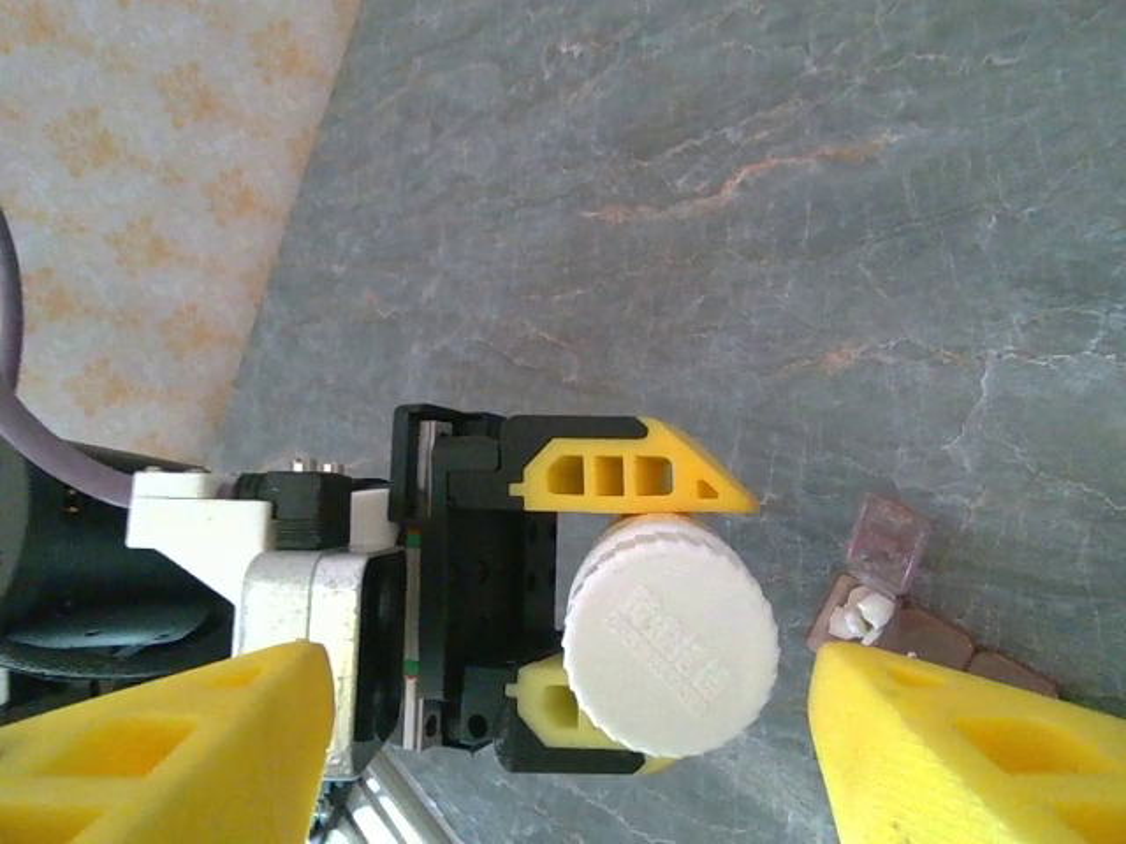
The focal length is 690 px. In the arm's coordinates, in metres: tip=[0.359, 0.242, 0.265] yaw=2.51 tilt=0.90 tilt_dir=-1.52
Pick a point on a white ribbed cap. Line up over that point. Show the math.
White ribbed cap: at (671, 633)
Going straight down, the gripper lands at: (725, 642)
Error right in the image ≈ -0.008 m
Error up in the image ≈ 0.001 m
Image right, in the arm's axes = (cos(yaw), sin(yaw)) = (cos(2.51), sin(2.51)) = (-0.807, 0.590)
Image up, in the arm's axes = (-sin(yaw), cos(yaw)) = (-0.590, -0.807)
Move = error right × image right + error up × image up = -0.008 × (-0.807, 0.590) + 0.001 × (-0.590, -0.807) = (0.006, -0.006) m
Goal = tip + move = (0.359, 0.242) + (0.006, -0.006) = (0.365, 0.236) m
Length of the move = √(0.006² + (-0.006)²) = 0.008 m
Lined up already (within 0.02 m)? 0.008 < 0.02, so yes
